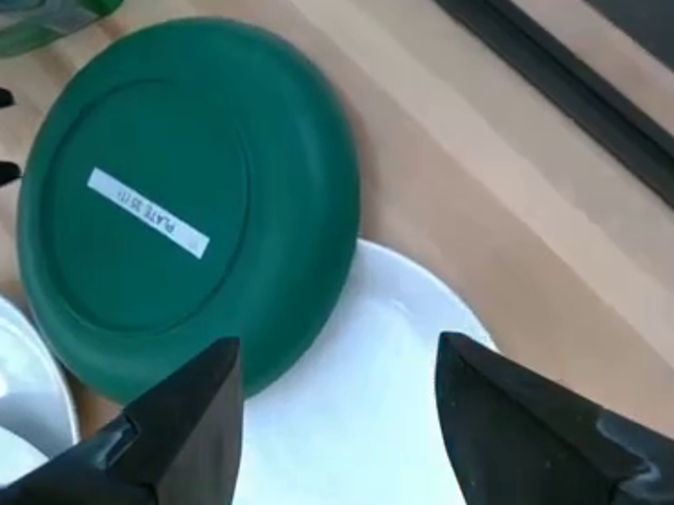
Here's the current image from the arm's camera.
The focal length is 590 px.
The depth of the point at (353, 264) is 34 centimeters.
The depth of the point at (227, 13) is 37 centimeters.
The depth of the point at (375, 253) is 33 centimeters.
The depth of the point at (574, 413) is 8 centimeters.
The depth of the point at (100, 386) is 34 centimeters.
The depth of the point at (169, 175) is 33 centimeters.
